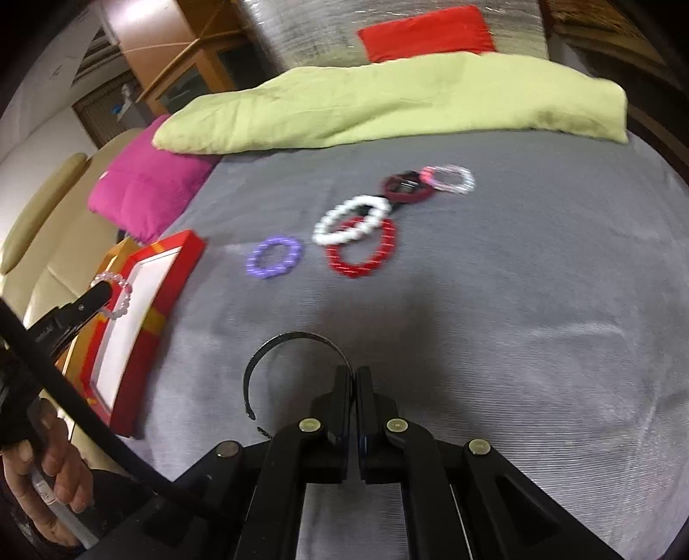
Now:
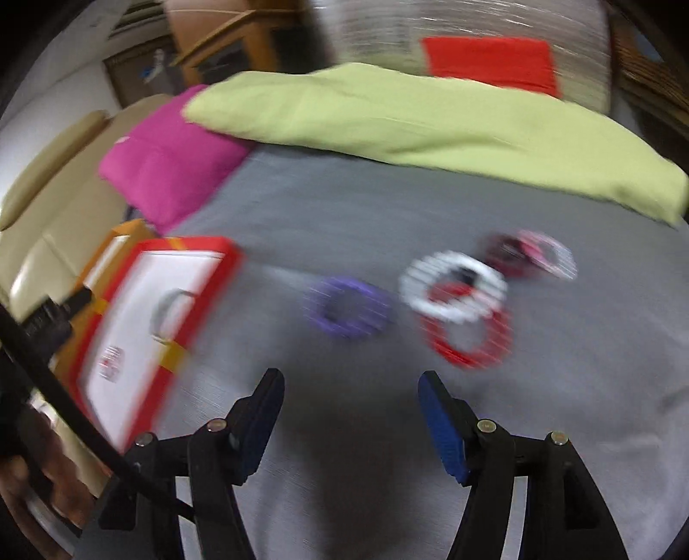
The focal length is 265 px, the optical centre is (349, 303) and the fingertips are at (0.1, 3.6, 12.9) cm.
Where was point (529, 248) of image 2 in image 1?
[425, 177]
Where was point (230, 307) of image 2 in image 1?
[196, 280]
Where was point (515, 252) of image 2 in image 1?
[408, 181]
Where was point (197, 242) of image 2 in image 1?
[172, 241]
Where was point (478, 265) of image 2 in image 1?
[373, 199]
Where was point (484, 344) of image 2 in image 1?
[373, 255]
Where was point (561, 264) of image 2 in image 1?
[457, 182]
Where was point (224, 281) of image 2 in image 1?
[192, 264]
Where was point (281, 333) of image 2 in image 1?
[229, 287]
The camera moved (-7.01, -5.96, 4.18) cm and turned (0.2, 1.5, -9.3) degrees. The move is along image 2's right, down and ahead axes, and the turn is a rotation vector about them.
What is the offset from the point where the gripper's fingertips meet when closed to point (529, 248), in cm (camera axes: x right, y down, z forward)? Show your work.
Match in image 1: (425, 177)
Lens distortion: too large to triangulate
Depth by eye ≈ 18.2 cm
Right of the camera ≈ 15.2 cm
Down from the camera ≈ -4.6 cm
From the fingertips = (right, down, depth) - fingertips = (15.2, -4.6, 18.2) - (0.1, 3.6, 12.9) = (15.1, -8.2, 5.3) cm
Between the fingers? no
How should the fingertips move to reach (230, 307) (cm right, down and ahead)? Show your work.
Match in image 1: (196, 280)
Lens distortion: too large to triangulate
Depth by eye ≈ 23.1 cm
Right of the camera ≈ -11.2 cm
Down from the camera ≈ 0.4 cm
From the fingertips = (right, down, depth) - fingertips = (-11.2, 0.4, 23.1) - (0.1, 3.6, 12.9) = (-11.3, -3.2, 10.2) cm
Between the fingers? no
